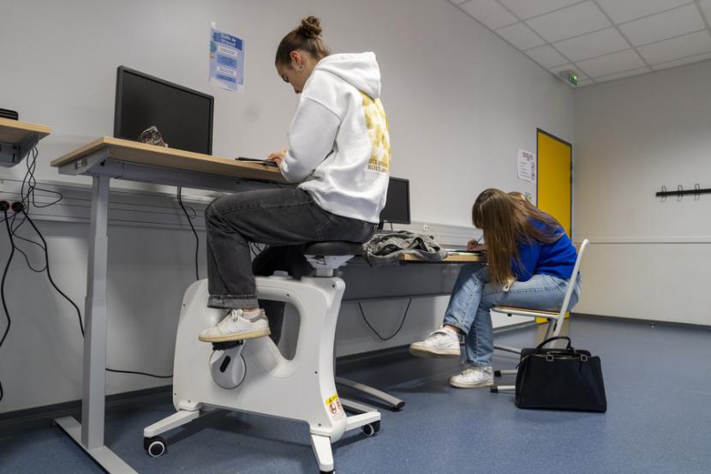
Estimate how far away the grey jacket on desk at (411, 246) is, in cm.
185.3
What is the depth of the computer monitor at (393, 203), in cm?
268.6
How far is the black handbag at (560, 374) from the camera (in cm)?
184.2
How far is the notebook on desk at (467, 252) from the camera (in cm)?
215.3
